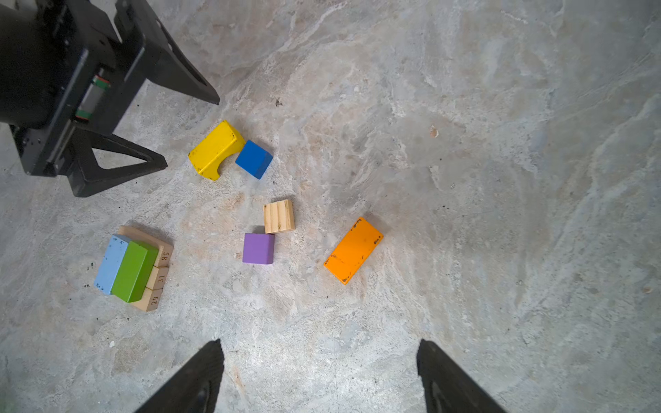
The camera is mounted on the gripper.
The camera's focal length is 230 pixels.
Seen from the camera, would moving rightward make the gripper's sideways miss of the green bar near x=133, y=269 worse?

Yes.

If someone looked at this image through the back of the sheet, on which side of the light-blue bar near x=112, y=263 would they see the orange bar near x=353, y=250, right or left?

Left.

With the gripper at the image centre, which of its sides is less likely to bump the light-blue bar near x=112, y=263, right or left?

Right.

Scanning the image from left to right, is the green bar near x=133, y=269 passed before the orange bar near x=353, y=250?

Yes.

